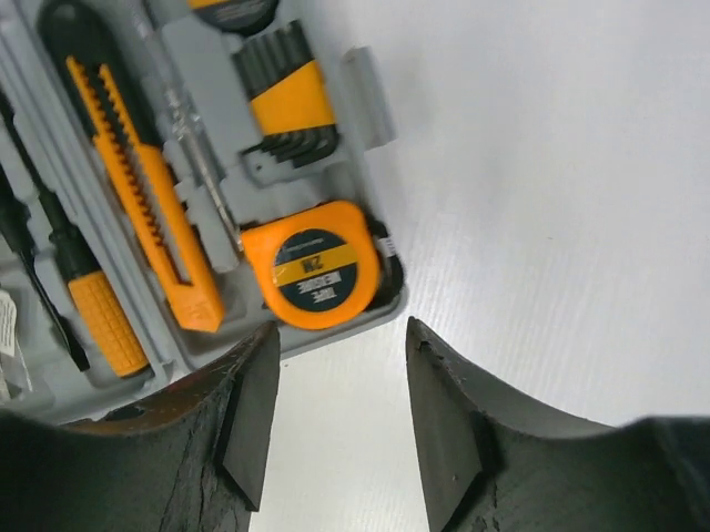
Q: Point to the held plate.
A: not in this picture
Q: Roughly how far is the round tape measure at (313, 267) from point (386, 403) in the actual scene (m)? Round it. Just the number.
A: 0.10
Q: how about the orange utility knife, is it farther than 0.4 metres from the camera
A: no
